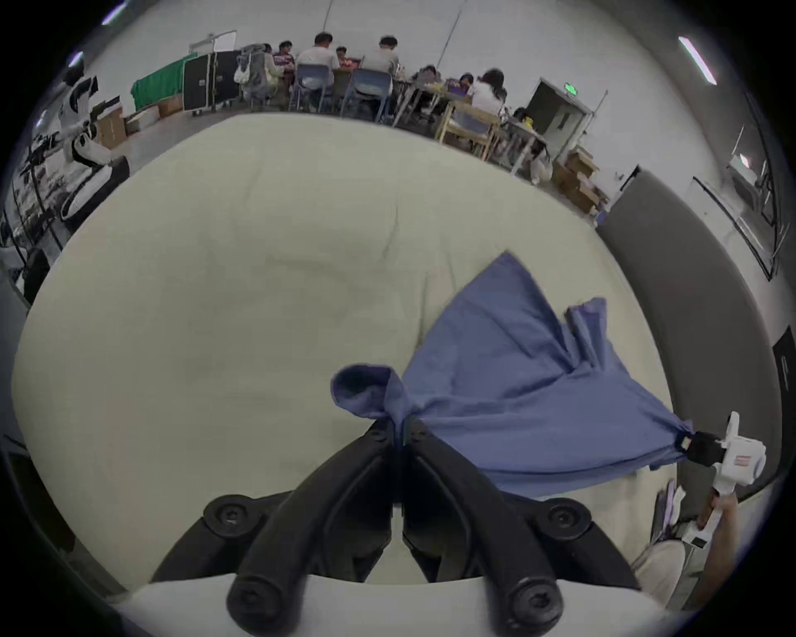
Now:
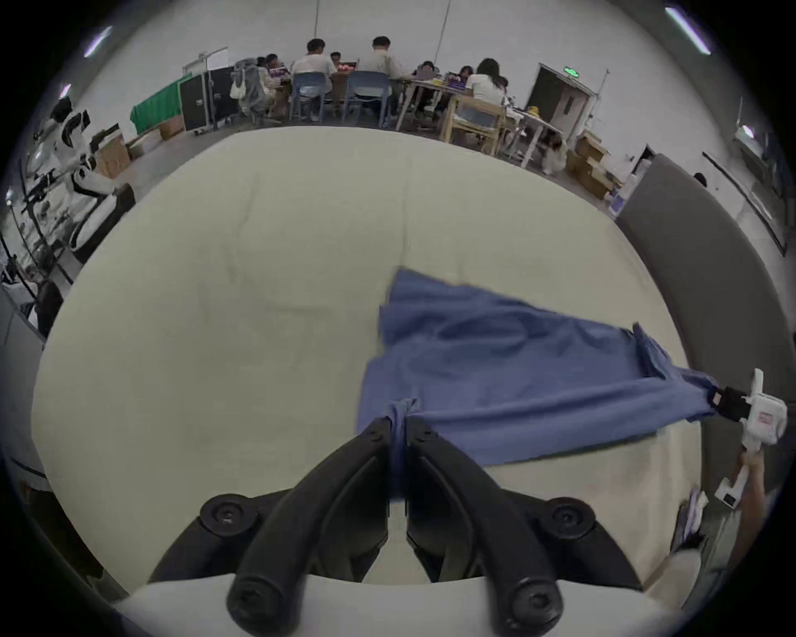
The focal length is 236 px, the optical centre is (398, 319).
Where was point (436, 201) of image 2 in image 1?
[427, 193]
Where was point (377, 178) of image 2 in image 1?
[374, 168]
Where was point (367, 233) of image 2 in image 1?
[364, 212]
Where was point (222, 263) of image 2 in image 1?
[227, 226]
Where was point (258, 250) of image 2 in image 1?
[262, 218]
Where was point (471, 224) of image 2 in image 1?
[457, 215]
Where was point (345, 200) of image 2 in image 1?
[344, 183]
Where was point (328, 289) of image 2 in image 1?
[328, 255]
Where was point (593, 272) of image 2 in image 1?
[568, 269]
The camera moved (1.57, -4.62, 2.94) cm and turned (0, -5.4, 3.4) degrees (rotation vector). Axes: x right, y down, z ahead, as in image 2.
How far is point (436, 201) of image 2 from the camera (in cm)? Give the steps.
Same point in image 1: (427, 193)
Lens distortion: too large to triangulate
Depth by eye ≈ 44.9 cm
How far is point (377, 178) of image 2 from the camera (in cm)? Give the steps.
Same point in image 1: (374, 168)
Lens distortion: too large to triangulate
Depth by eye ≈ 47.5 cm
